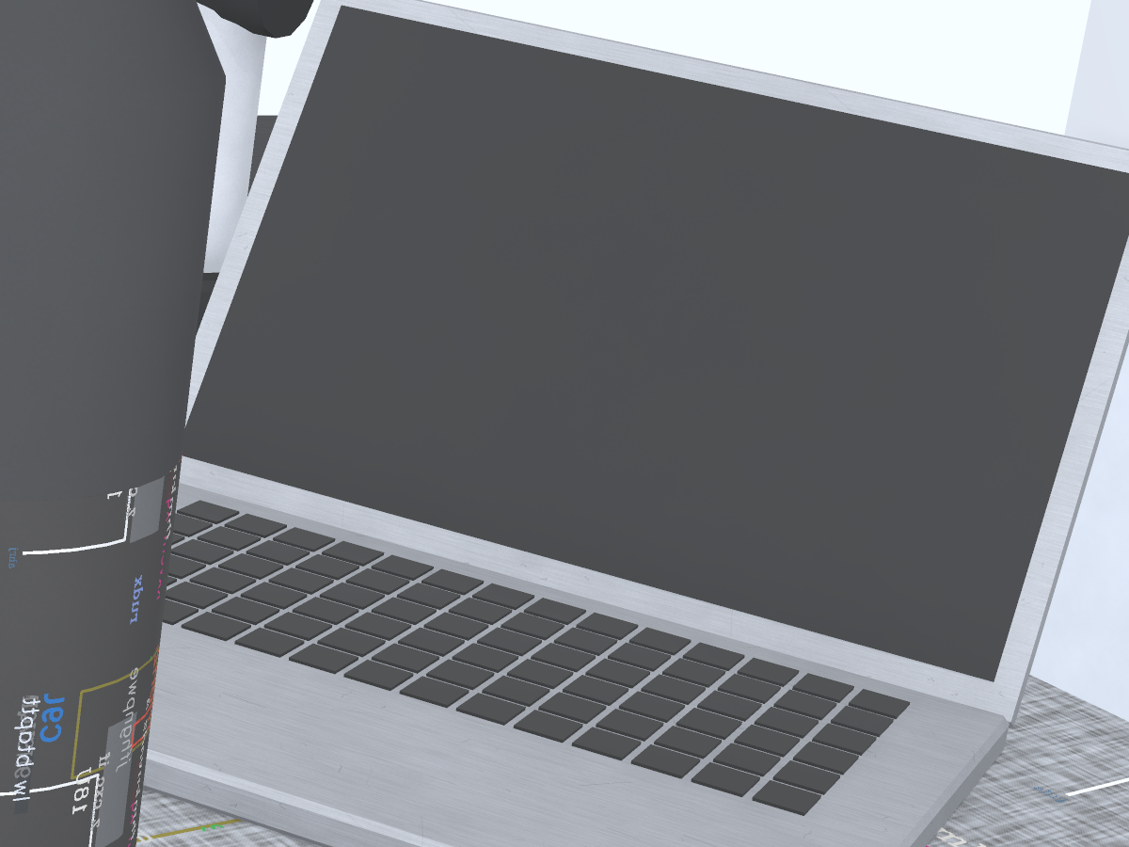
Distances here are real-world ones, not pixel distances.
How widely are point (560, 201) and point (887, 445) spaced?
0.152 meters

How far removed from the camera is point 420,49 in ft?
3.438

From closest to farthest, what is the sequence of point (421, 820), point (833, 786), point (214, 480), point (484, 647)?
1. point (421, 820)
2. point (833, 786)
3. point (484, 647)
4. point (214, 480)

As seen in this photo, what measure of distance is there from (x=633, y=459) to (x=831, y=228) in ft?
0.346

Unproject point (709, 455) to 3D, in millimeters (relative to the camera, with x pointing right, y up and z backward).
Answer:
(50, -11, -972)

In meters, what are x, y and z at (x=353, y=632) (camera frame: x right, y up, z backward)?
(-0.067, -0.066, -0.901)

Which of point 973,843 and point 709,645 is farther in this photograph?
point 709,645

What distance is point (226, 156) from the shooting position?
121.9 cm

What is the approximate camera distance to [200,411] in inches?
40.47

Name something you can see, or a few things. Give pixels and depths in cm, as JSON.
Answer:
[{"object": "laptop", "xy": [626, 448], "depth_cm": 98.1}]

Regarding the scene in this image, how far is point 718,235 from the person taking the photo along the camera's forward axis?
995mm

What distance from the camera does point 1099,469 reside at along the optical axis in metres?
2.845

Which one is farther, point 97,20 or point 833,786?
point 833,786

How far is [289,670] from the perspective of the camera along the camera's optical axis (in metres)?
0.864

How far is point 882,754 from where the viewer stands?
0.872 m

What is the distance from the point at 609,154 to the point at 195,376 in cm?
17.0

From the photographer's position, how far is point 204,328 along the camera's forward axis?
103.8 cm

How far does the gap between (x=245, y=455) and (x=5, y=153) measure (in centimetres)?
50.5
